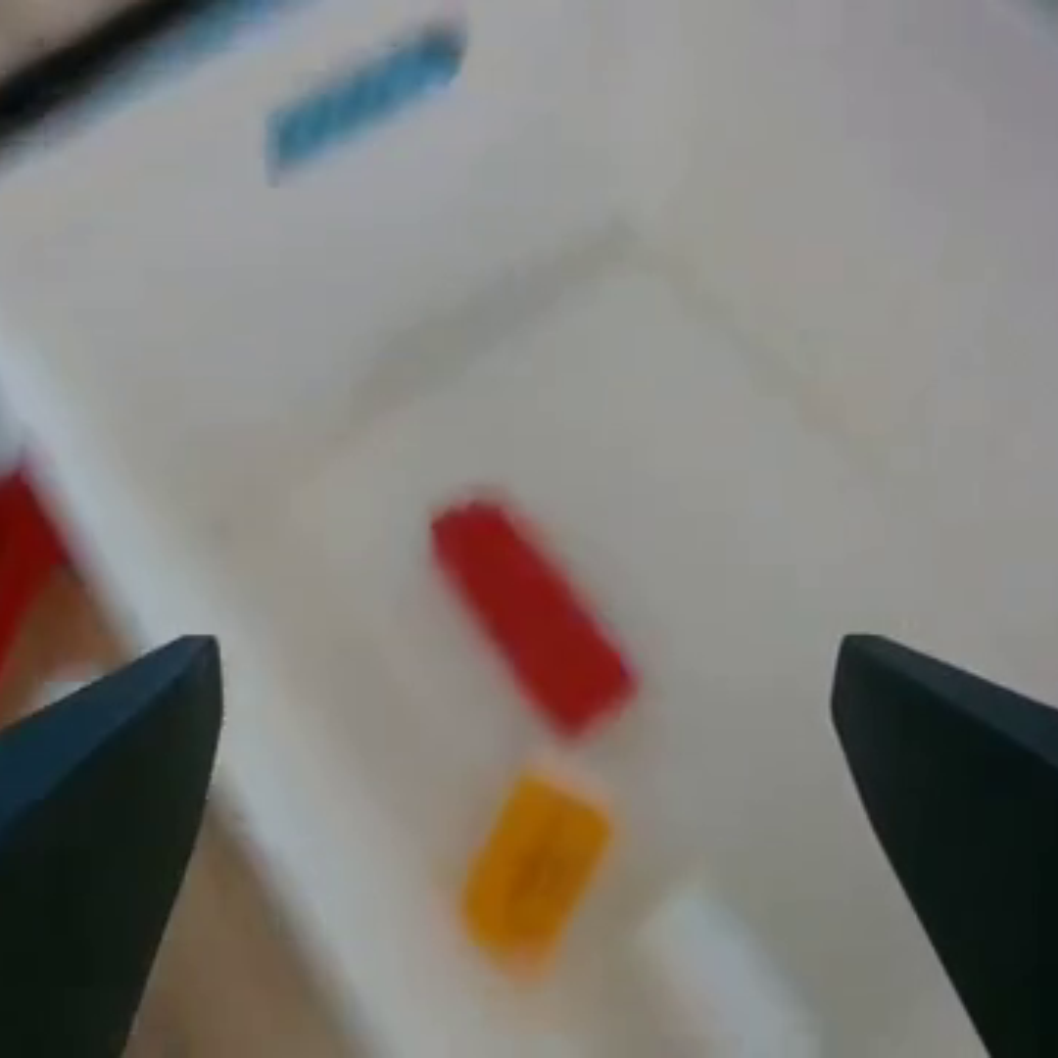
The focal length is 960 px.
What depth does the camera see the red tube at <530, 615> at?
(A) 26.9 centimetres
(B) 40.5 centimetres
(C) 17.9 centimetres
B
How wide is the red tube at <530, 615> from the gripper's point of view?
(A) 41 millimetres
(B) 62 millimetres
A
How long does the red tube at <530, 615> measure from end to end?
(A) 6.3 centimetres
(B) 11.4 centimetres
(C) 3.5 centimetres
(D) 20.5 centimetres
B
